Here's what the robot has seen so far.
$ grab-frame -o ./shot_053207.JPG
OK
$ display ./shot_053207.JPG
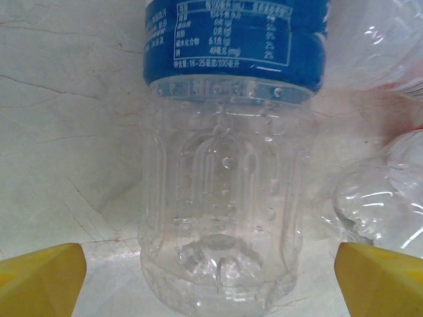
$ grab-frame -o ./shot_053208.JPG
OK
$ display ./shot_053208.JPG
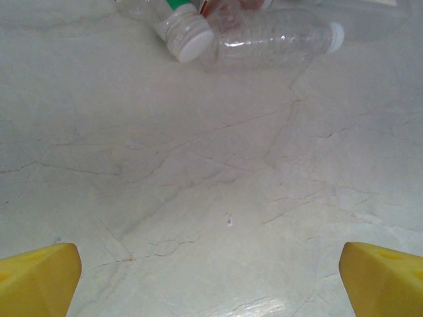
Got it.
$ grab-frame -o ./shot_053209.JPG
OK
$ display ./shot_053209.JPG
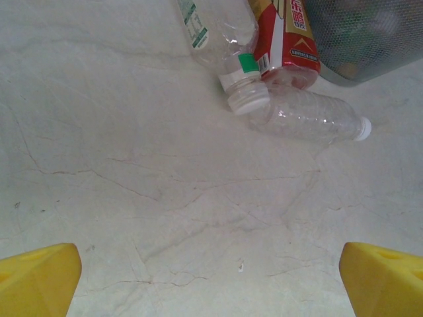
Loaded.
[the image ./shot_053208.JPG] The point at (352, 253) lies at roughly 8.6 cm from the camera.
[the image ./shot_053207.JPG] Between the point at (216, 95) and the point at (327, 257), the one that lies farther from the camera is the point at (327, 257).
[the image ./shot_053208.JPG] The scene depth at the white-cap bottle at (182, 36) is 21.6 cm.
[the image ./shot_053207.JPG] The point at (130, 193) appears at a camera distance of 12.4 cm.
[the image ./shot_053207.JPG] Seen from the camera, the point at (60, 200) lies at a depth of 11.5 cm.
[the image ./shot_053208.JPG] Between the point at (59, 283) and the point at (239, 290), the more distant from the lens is the point at (239, 290).
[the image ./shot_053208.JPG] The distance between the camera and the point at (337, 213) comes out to 27.2 cm.
